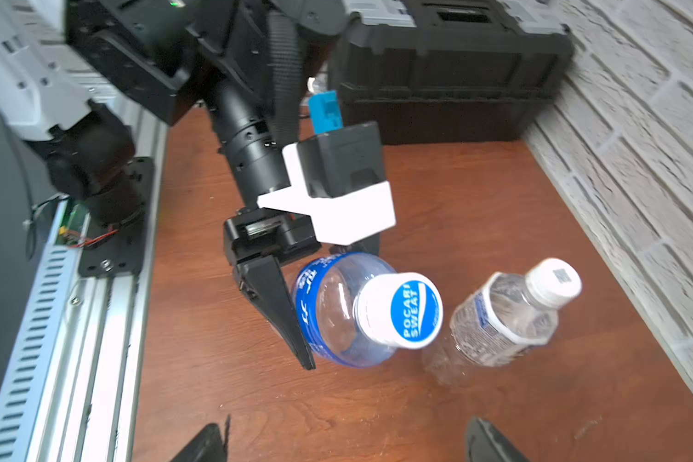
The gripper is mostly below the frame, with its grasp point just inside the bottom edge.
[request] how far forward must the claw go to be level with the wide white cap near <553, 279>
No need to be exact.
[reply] I'd say 5 in.
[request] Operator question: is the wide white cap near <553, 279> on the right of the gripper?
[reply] Yes
